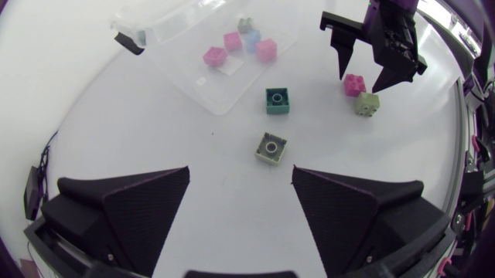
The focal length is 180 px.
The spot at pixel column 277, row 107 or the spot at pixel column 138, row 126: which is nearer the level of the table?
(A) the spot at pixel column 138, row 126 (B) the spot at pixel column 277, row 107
A
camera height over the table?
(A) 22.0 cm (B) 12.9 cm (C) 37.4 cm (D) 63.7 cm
A
